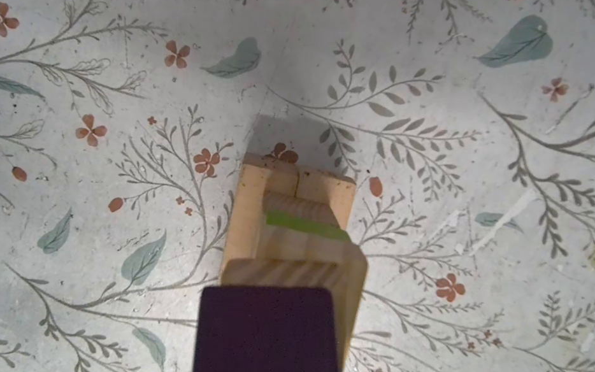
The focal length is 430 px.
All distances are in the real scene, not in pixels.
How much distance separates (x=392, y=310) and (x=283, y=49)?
13.5 centimetres

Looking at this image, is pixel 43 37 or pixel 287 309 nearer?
pixel 287 309

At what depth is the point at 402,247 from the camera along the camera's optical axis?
0.728 feet

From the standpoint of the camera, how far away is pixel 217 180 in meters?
0.209

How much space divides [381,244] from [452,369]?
0.075 m

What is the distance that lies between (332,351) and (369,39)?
5.90 inches

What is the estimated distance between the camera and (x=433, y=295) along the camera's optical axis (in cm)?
22.8

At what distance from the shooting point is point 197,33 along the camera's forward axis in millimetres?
195

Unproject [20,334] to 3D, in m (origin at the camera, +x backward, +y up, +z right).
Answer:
(-0.219, -0.073, -0.147)

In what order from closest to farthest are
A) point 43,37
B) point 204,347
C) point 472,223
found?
point 204,347, point 43,37, point 472,223

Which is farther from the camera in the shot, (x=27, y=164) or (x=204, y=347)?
(x=27, y=164)

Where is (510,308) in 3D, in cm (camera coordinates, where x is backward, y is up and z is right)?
(-23.2, -5.8, 10.7)

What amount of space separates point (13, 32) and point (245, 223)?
5.49 inches

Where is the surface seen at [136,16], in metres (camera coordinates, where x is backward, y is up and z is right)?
(-0.192, 0.074, -0.076)

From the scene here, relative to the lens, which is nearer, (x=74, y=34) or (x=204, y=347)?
(x=204, y=347)

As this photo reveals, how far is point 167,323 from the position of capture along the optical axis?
223 mm

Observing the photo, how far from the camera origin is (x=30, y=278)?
0.214m

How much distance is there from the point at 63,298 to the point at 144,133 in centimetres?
9.3

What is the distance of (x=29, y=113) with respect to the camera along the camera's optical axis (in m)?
0.197

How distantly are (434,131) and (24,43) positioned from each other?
0.655 feet

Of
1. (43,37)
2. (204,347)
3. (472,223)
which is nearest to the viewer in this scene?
(204,347)

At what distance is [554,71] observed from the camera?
209 mm

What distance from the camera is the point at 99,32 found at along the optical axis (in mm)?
192
